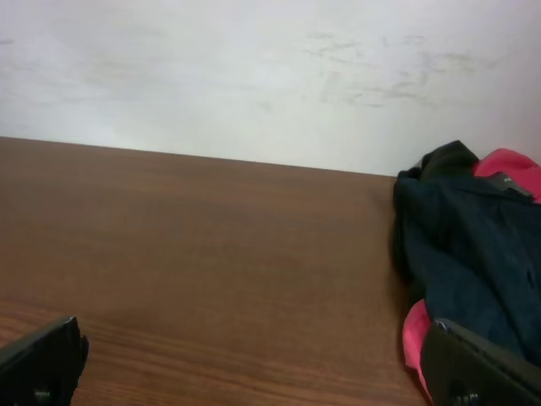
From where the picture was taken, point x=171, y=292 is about 35 cm away.
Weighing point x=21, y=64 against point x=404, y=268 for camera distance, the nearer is point x=404, y=268.
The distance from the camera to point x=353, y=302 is 36 cm.
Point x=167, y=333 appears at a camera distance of 31 cm.
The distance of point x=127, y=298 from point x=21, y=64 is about 51 cm.
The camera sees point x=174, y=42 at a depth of 56 cm.
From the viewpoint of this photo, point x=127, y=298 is 34 cm away.
